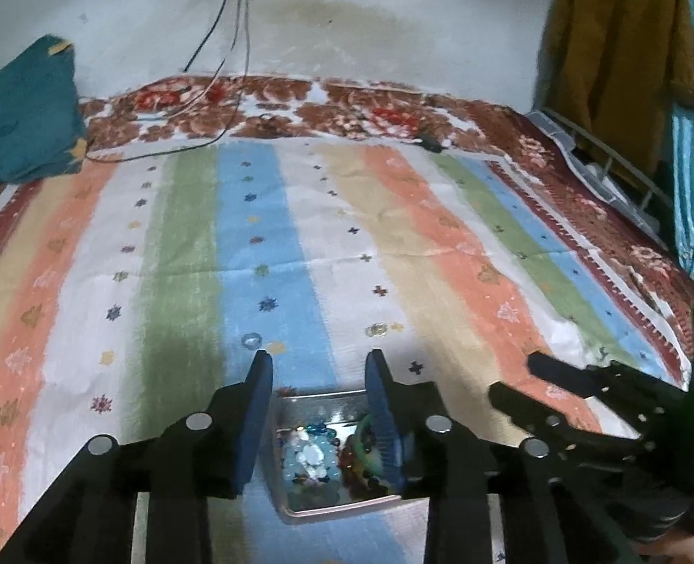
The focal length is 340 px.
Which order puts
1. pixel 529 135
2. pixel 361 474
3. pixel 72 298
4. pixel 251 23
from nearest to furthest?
pixel 361 474 < pixel 72 298 < pixel 251 23 < pixel 529 135

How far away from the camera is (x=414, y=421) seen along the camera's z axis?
3.39 inches

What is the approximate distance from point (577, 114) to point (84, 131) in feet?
5.198

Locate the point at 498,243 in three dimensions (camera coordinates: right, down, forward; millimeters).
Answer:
(284, -70, 577)

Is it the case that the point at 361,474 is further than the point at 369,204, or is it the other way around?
the point at 369,204

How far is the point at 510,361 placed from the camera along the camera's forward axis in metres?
0.385

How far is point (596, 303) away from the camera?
512 mm

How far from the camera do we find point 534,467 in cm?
6.2

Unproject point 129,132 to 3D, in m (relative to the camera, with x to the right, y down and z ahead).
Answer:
(-0.520, -0.368, 0.628)

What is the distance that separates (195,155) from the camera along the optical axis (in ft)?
1.966

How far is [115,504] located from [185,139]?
2.531ft

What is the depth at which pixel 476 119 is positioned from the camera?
0.988m

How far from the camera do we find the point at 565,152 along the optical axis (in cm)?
99.3

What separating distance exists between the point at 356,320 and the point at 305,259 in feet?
0.376

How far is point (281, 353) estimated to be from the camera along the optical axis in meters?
0.340

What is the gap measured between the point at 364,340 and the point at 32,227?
1.870 ft

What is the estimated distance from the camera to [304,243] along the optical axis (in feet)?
1.525

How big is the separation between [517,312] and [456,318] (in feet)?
0.383

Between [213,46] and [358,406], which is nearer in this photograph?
[358,406]

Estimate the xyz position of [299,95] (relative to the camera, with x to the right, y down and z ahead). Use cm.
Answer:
(-12.6, -53.5, 84.5)

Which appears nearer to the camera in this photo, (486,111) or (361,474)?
(361,474)

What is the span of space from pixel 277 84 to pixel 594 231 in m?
0.991

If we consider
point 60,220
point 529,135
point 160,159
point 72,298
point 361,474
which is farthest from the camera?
point 529,135
